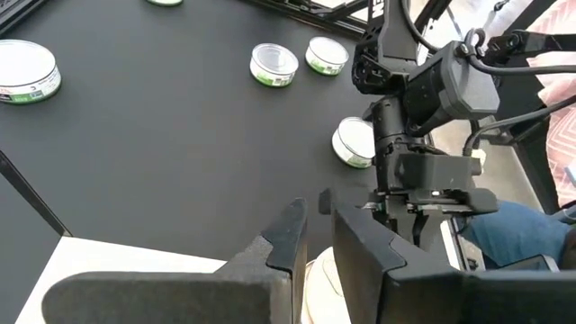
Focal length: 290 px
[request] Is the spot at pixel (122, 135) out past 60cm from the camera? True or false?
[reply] False
